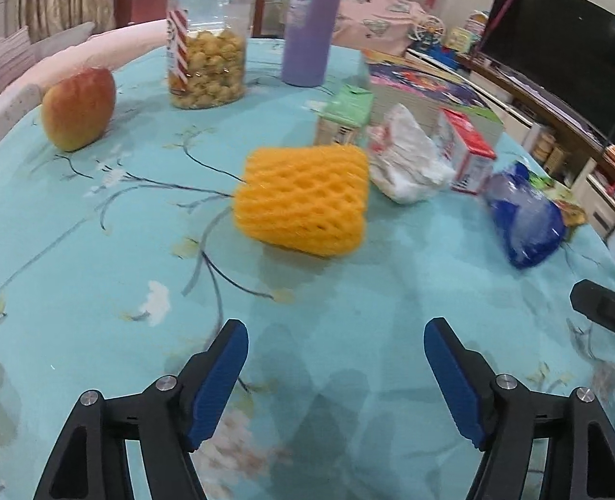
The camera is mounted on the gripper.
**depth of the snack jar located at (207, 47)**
around 25.3cm

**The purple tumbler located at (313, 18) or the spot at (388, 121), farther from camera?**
the purple tumbler located at (313, 18)

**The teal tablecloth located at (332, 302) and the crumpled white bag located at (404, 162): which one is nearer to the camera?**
the teal tablecloth

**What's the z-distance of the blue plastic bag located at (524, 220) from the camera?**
around 17.9cm

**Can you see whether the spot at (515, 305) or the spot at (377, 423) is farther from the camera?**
the spot at (515, 305)

